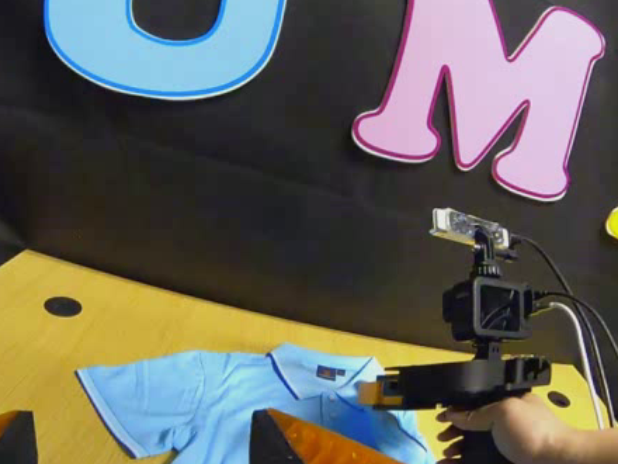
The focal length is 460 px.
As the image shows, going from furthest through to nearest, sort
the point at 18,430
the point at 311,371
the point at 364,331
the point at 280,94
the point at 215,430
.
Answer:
1. the point at 364,331
2. the point at 311,371
3. the point at 280,94
4. the point at 215,430
5. the point at 18,430

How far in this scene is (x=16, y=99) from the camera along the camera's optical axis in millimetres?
462

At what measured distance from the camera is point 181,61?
1.516ft

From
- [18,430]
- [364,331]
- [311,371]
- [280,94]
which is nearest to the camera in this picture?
[18,430]

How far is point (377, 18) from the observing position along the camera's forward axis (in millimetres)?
468

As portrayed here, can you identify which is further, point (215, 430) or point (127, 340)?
point (127, 340)

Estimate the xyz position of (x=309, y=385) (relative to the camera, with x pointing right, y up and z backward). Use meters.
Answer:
(0.012, -0.222, -0.559)

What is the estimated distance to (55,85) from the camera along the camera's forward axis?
460 millimetres

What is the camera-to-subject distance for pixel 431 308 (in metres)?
0.676

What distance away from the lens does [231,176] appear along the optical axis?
0.547 meters

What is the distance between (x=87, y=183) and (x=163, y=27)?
0.258 meters

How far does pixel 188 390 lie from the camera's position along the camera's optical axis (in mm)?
467

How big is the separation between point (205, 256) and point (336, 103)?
0.299 m

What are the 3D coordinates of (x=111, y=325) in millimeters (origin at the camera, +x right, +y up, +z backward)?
(-242, -138, -524)

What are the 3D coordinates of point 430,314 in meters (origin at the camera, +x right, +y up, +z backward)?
(0.196, -0.141, -0.683)

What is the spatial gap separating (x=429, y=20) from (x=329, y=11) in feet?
0.400

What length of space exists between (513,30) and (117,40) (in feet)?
1.619

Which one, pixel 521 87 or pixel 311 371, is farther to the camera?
pixel 311 371

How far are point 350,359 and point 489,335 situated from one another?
12.96 inches

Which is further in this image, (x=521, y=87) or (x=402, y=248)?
(x=402, y=248)

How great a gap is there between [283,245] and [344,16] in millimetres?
338

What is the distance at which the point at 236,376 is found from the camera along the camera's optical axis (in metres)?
0.539

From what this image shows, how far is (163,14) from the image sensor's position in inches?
17.22
